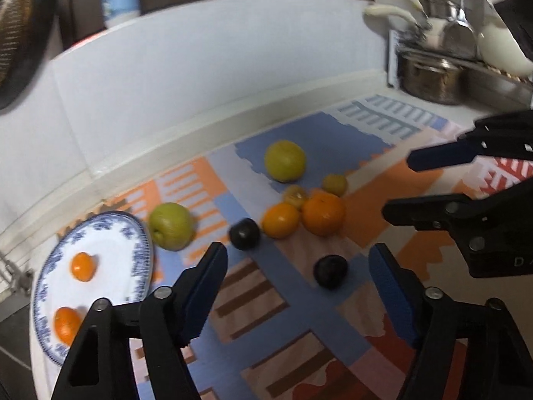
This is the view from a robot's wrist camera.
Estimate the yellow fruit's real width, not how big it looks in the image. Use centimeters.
4.9
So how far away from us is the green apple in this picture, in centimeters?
19.6
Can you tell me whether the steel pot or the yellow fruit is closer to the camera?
yellow fruit
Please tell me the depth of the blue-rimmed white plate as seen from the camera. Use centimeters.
23.1
